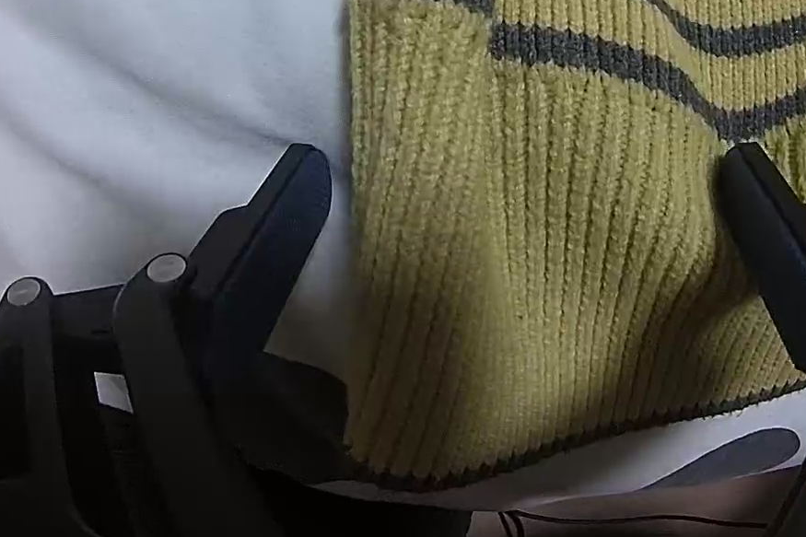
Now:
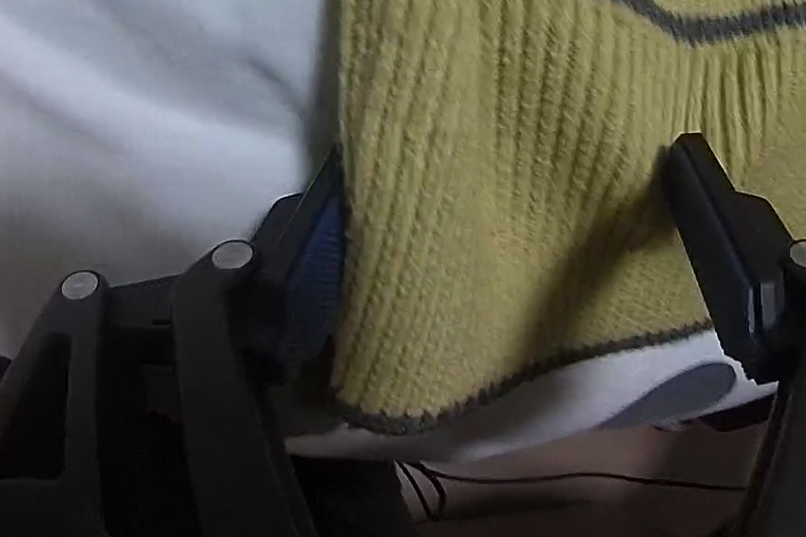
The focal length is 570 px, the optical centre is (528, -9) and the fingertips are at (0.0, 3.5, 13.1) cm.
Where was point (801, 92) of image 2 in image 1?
out of view
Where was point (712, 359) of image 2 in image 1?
[769, 426]
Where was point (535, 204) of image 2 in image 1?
[569, 288]
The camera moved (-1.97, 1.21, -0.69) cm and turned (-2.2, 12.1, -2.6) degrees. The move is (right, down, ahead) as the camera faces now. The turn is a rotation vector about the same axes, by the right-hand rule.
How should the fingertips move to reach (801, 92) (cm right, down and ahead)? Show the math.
Match in image 1: out of view, so can't triangulate
Depth ≈ 14.0 cm
Right of the camera ≈ 7.4 cm
Down from the camera ≈ 2.8 cm
From the fingertips = (right, down, depth) - fingertips = (7.4, 2.8, 14.0) - (0.0, 3.5, 13.1) = (7.4, -0.7, 0.9) cm
Is that point where the fingertips would close? no
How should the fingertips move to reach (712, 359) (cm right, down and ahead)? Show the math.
Match in image 1: (769, 426)
Lens distortion: too large to triangulate
Depth ≈ 13.6 cm
Right of the camera ≈ 5.4 cm
Down from the camera ≈ 10.9 cm
From the fingertips = (right, down, depth) - fingertips = (5.4, 10.9, 13.6) - (0.0, 3.5, 13.1) = (5.4, 7.4, 0.5) cm
Is that point where the fingertips would close? no
